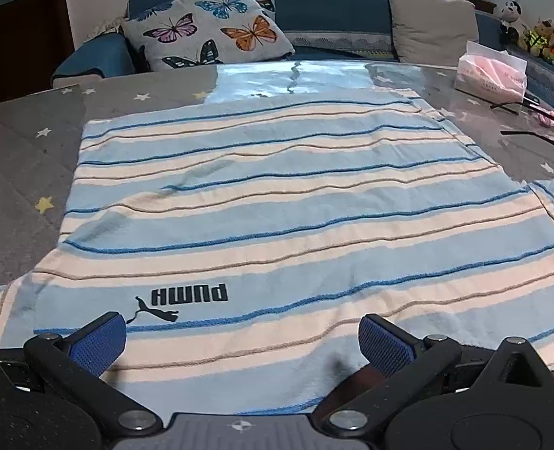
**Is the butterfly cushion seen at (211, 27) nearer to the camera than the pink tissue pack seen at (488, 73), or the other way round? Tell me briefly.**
It's the pink tissue pack.

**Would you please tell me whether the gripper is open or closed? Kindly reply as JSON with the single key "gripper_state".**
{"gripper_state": "open"}

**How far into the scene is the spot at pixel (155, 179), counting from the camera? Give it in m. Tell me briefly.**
Approximately 0.295 metres.

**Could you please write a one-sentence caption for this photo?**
A robot gripper hovers over a striped garment spread out on a patterned table, with cushions in the background.

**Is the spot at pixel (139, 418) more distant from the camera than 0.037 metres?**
Yes.

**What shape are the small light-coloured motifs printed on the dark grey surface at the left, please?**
Star-shaped

